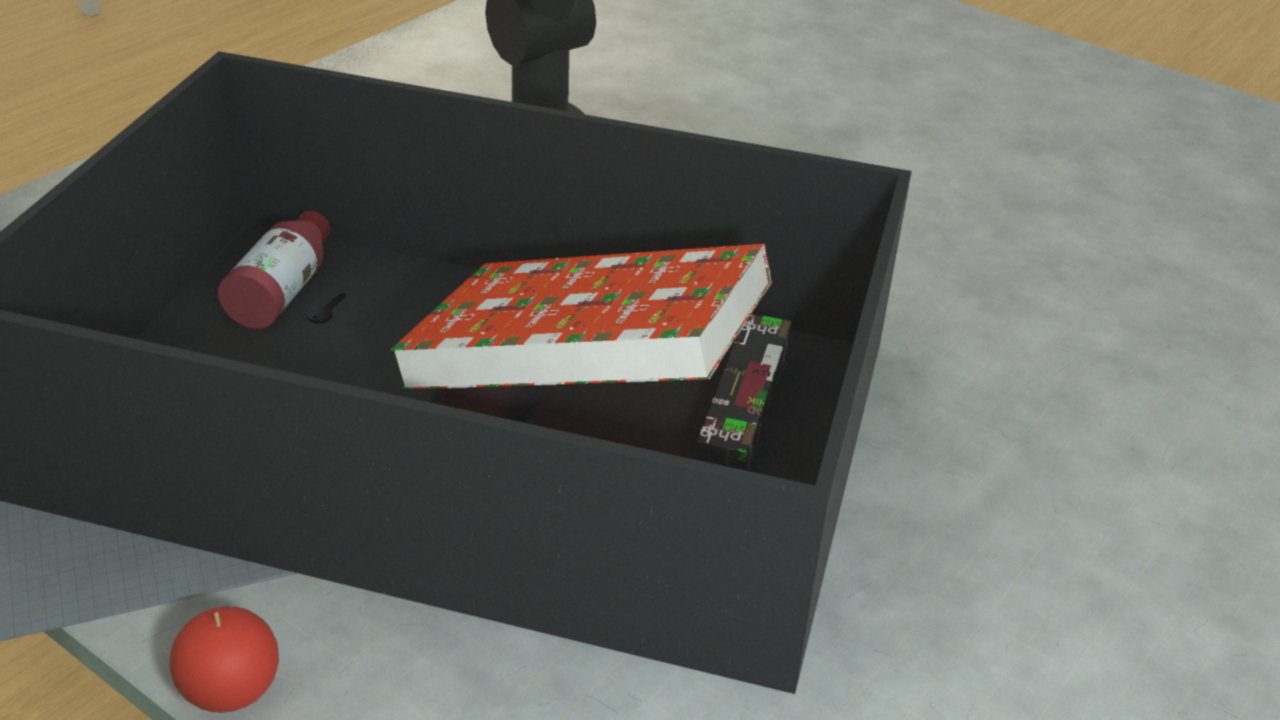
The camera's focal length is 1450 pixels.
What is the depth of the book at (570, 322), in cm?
103.6
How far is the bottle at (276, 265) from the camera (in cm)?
119.3
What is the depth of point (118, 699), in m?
2.028
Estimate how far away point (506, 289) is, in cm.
108.6
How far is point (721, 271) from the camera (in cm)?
102.9
